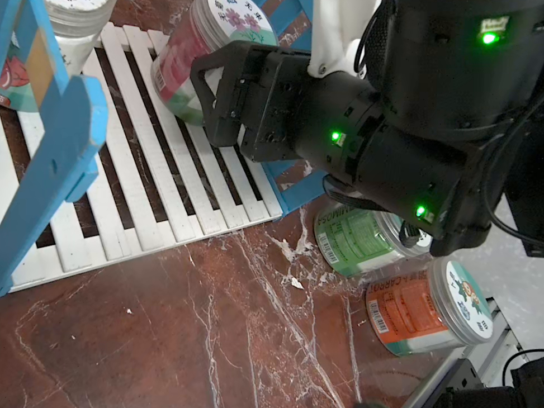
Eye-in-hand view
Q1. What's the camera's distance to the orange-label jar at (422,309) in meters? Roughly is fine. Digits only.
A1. 0.44

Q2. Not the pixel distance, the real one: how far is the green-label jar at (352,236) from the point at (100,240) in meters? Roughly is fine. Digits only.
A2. 0.28

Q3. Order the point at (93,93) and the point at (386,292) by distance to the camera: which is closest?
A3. point at (93,93)

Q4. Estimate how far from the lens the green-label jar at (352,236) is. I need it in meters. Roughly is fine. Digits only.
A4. 0.43

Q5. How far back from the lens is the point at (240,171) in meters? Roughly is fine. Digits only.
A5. 0.38

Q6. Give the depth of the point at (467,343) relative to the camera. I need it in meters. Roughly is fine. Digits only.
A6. 0.43

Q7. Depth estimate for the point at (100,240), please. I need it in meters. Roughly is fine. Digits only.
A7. 0.24

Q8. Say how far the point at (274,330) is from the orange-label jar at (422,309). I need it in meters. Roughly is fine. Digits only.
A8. 0.17

